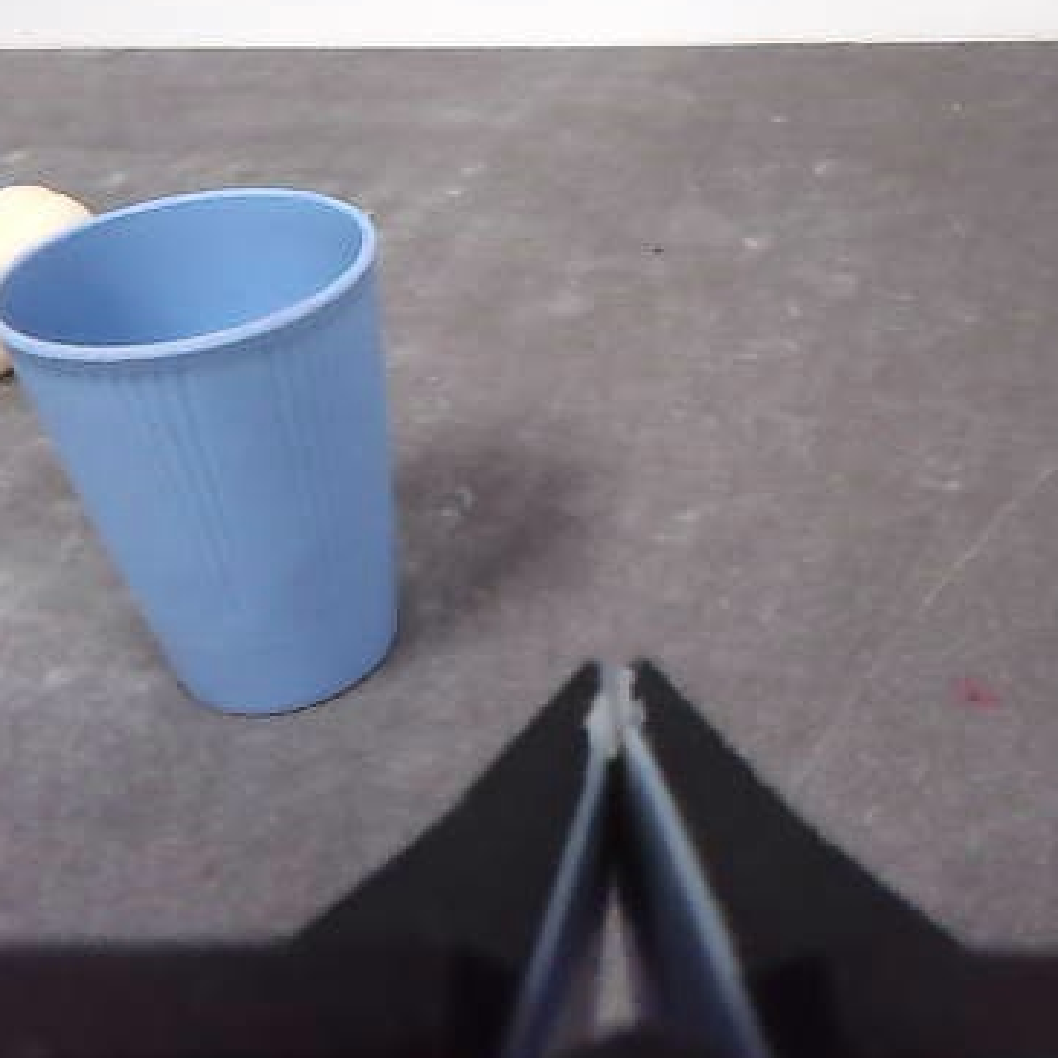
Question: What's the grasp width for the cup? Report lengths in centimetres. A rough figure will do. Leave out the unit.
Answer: 7

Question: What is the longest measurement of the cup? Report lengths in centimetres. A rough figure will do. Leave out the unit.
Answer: 12

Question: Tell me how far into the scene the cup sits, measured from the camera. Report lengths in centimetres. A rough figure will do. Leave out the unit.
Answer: 29

